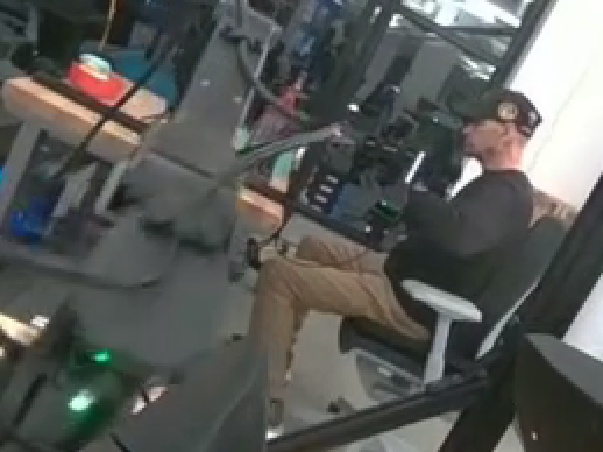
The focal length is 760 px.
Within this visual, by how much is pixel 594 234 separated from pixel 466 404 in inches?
8.02

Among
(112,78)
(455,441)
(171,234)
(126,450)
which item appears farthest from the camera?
(112,78)

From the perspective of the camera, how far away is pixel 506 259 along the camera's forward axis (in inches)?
95.16

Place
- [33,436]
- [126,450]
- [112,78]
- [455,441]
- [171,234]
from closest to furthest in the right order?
1. [126,450]
2. [33,436]
3. [171,234]
4. [455,441]
5. [112,78]

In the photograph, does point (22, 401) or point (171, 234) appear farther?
point (171, 234)

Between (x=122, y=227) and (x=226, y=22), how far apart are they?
0.696 feet

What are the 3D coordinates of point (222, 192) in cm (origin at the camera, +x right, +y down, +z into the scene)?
(-4.7, -2.0, 45.6)

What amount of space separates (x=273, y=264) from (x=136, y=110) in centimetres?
71.3

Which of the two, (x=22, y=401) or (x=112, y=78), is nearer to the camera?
(x=22, y=401)

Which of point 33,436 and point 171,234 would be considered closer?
point 33,436

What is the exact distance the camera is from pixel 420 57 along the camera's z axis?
15.776 feet

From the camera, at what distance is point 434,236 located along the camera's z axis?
2.440 meters

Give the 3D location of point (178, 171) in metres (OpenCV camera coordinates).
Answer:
(-0.072, -0.032, 0.450)

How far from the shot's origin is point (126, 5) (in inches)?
185.83

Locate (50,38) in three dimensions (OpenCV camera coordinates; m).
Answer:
(-1.573, -1.176, 4.799)

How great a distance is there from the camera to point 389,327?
264.0 centimetres

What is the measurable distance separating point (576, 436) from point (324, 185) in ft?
9.464

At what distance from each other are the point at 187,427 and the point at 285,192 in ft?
7.689

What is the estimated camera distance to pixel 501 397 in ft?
2.338

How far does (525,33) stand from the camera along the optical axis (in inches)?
188.61

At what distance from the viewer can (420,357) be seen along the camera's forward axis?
2669 millimetres

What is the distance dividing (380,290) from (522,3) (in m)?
2.910

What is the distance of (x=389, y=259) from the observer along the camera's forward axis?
259.7 cm
